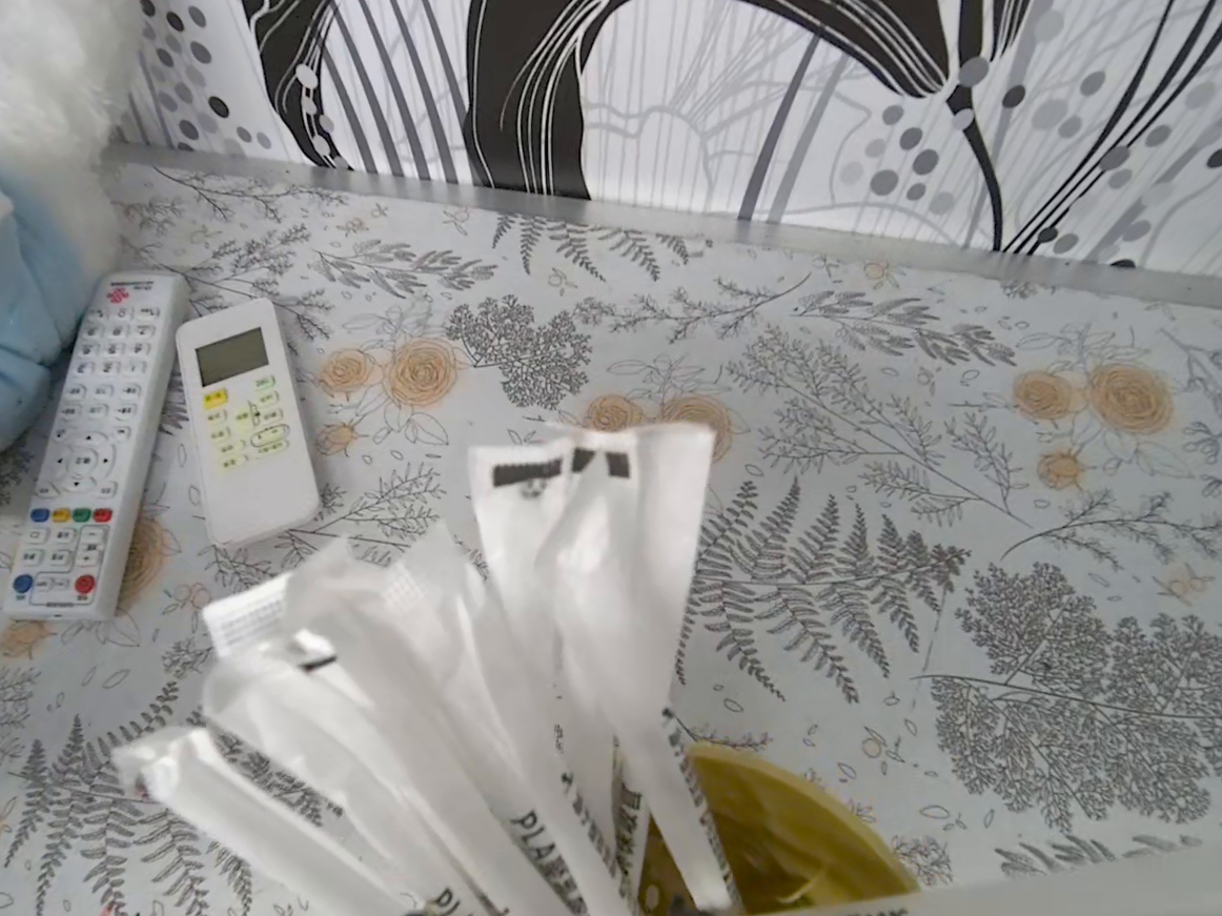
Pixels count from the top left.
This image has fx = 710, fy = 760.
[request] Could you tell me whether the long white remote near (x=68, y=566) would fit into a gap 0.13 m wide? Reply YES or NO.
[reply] YES
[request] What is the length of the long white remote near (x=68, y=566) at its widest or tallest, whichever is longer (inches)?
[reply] close to 7.0 in
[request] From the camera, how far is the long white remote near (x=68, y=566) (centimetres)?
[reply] 33.1 cm or so.
